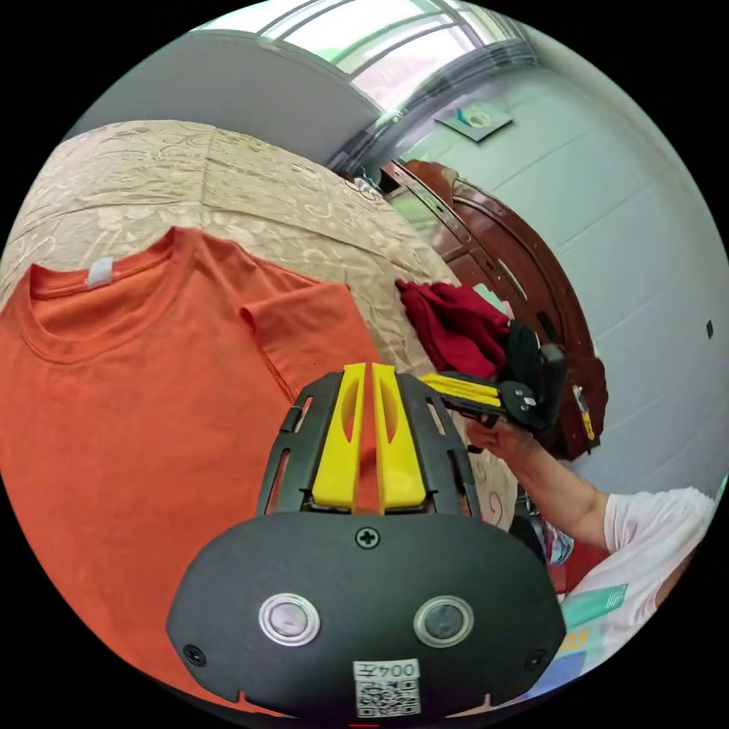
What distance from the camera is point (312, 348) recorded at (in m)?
0.264

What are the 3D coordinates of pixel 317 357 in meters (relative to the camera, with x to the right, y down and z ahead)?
(-0.063, -0.018, 0.262)

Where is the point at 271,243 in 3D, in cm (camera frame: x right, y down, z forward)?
(-16.7, -22.0, 31.0)

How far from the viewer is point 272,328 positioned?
228mm

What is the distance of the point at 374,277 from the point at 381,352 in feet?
0.762

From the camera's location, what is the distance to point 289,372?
0.226m

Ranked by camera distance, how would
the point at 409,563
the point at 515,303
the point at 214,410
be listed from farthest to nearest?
the point at 515,303
the point at 214,410
the point at 409,563

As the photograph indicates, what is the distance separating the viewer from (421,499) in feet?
0.202

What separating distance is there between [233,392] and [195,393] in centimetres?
3.5

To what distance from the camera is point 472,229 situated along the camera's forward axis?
1.085m

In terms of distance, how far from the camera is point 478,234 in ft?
3.529

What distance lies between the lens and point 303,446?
7.6 centimetres

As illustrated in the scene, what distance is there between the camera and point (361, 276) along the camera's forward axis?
0.460 m

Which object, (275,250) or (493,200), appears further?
(493,200)

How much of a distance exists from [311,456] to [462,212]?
1.652 metres

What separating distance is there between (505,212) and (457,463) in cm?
168.6

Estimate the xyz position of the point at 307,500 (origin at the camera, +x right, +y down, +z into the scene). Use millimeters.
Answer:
(-20, 42, 62)

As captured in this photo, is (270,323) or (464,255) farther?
(464,255)

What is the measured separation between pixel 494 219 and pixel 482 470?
1461 mm

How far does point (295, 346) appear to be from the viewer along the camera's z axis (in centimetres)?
24.7

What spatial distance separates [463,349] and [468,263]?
0.832 m

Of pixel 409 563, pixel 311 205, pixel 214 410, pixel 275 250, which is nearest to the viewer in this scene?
pixel 409 563

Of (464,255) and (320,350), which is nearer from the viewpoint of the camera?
(320,350)
